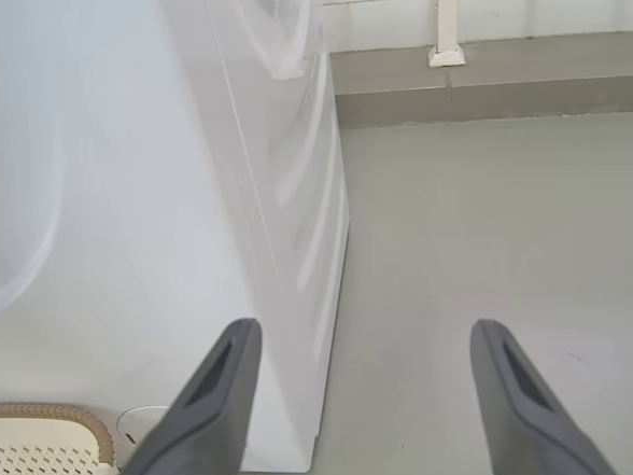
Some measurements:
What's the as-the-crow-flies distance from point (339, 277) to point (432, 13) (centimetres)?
approx 75.8 cm

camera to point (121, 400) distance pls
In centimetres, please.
43.7 cm or so.

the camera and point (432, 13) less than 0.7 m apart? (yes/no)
No

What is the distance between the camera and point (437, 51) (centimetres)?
The depth is 114.9 cm.

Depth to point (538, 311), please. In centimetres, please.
64.3 cm from the camera.

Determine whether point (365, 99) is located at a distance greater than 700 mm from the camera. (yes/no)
Yes

